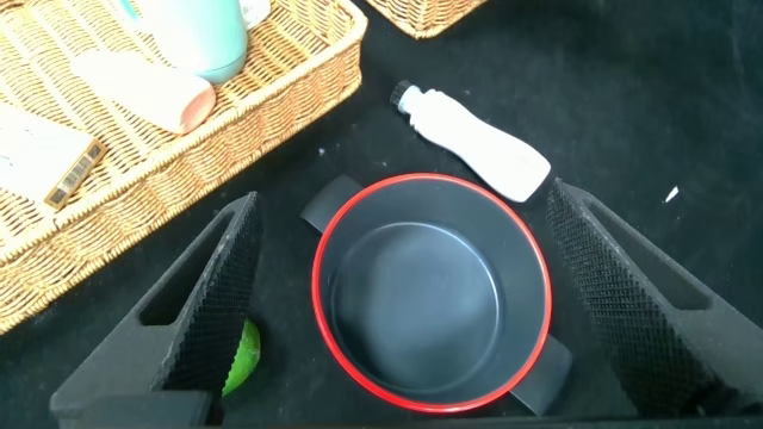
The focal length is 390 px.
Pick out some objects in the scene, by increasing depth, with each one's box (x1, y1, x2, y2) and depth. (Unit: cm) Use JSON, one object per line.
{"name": "green ball", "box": [222, 319, 260, 396], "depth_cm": 23.5}
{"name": "white box", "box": [0, 102, 105, 210], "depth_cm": 28.8}
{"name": "black pot with red rim", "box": [303, 174, 571, 415], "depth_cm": 29.8}
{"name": "mint green bottle", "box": [117, 0, 248, 85], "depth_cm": 30.9}
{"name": "white plastic bottle", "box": [391, 81, 551, 203], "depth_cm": 31.4}
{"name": "wicker basket", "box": [0, 0, 367, 332], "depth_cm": 37.8}

